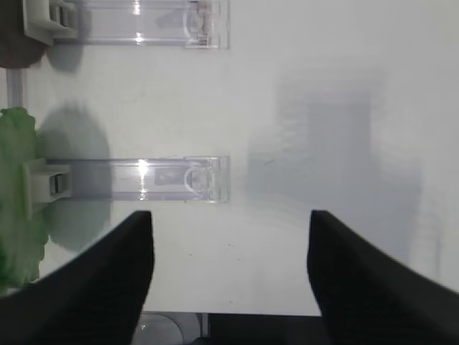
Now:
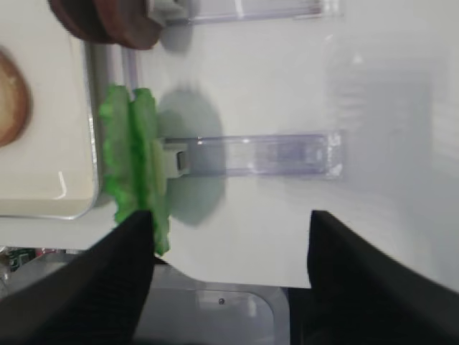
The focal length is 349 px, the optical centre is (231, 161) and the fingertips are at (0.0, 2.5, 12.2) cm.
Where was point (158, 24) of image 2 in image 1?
[42, 42]
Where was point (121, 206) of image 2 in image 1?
out of view
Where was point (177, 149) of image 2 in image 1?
[55, 171]
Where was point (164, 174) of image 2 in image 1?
[30, 198]
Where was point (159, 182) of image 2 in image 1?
[26, 207]
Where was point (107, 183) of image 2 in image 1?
out of view
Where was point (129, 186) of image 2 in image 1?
out of view
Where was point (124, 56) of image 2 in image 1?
[8, 71]
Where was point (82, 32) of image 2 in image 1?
out of view
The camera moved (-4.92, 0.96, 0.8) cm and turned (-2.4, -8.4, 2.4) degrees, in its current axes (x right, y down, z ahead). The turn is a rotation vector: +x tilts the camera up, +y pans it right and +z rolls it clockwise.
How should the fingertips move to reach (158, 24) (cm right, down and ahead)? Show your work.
In image 1: (42, 42)
Lens distortion: small
Corrected for the turn = (42, 42) rotated by (2.4, 8.4, -2.4) degrees = (97, 40)
Parallax in x = 97 − 158 = -61 px
Pixels from centre = 97 − 231 = -134 px
Depth = (focal length × move right − pixels from centre × move ahead) ÷ parallax = (349 × (-4.92) − (-134) × 0.8) ÷ (-61) = (-1717.08 − (-107.2)) ÷ (-61) = -1609.88 ÷ (-61) = 26.4 cm
Right of the camera ≈ -5.4 cm
Down from the camera ≈ -10.2 cm
From the fingertips = (right, down, depth) − fingertips = (-5.4, -10.2, 26.4) − (0.0, 2.5, 12.2) = (-5.4, -12.7, 14.2) cm
Would the fingertips close on that exact spot? no
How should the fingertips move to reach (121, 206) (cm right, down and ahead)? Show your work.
In image 1: out of view, so can't triangulate
Depth ≈ 17.6 cm
Right of the camera = (x − centre x) × depth ÷ focal length = (121 − 231) × 17.6 ÷ 349 = -5.5 cm
Down from the camera = (y − centre y) × depth ÷ focal length = (206 − 161) × 17.6 ÷ 349 = 2.3 cm
From the fingertips = (right, down, depth) − fingertips = (-5.5, 2.3, 17.6) − (0.0, 2.5, 12.2) = (-5.5, -0.2, 5.4) cm
Would the fingertips close on that exact spot? no
